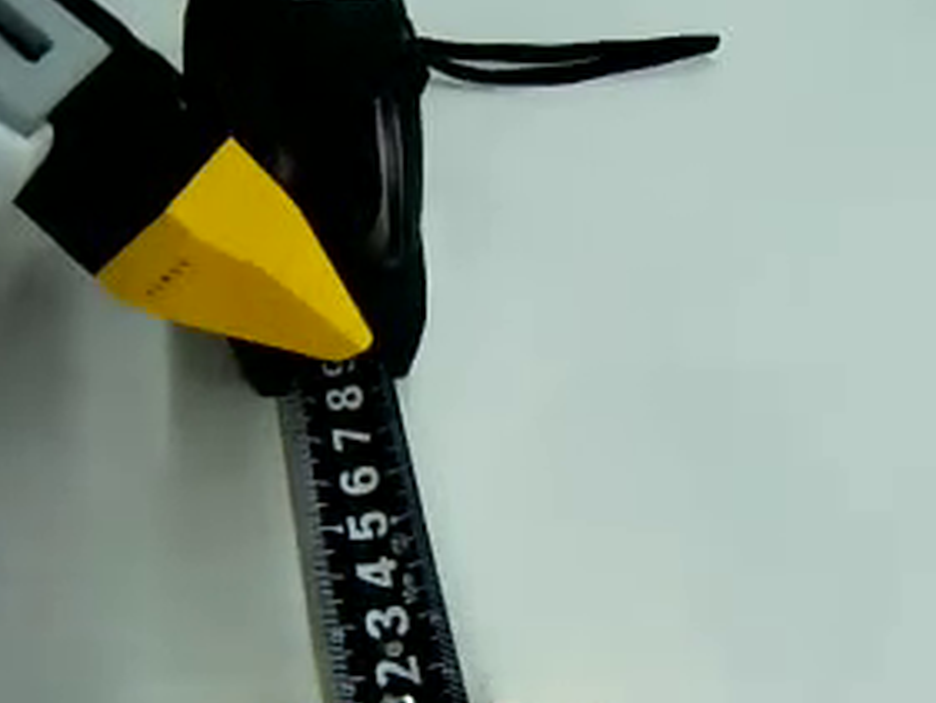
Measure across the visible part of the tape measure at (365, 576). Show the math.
Real size ≈ 2.3 cm
Opposite edges: (311, 590), (430, 561)
Apparent size = √((430 − 311)² + (590 − 561)²) = 122 px
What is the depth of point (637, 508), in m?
0.149
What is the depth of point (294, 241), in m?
0.110
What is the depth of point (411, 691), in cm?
11.6
